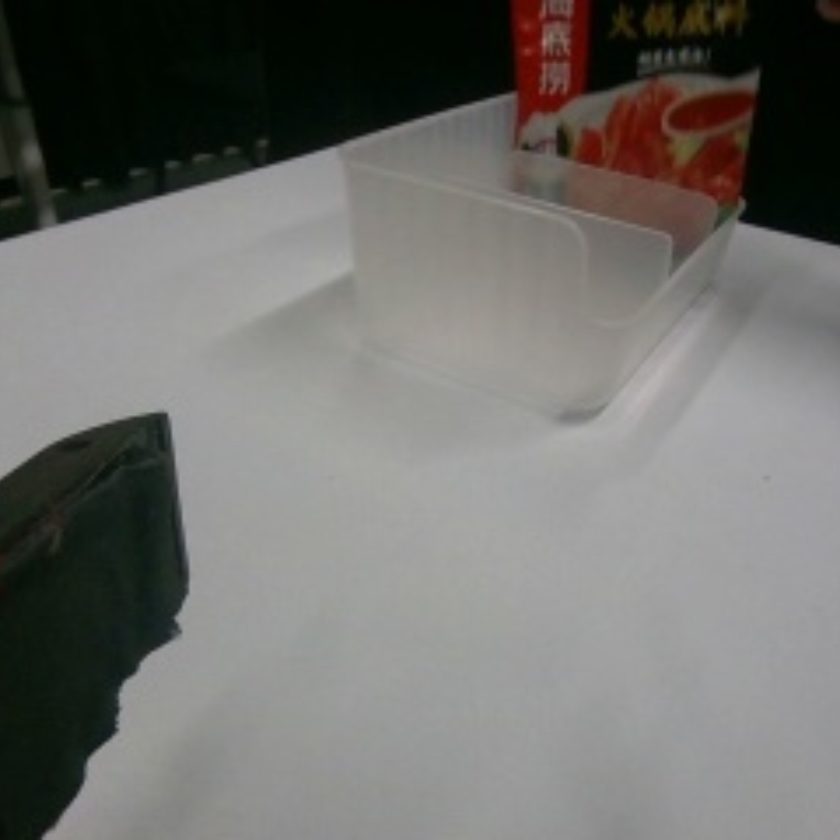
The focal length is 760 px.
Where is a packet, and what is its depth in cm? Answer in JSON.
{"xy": [635, 68], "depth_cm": 42.9}
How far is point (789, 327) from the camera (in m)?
0.431
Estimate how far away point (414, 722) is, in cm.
20.9
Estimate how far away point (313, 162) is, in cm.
60.9
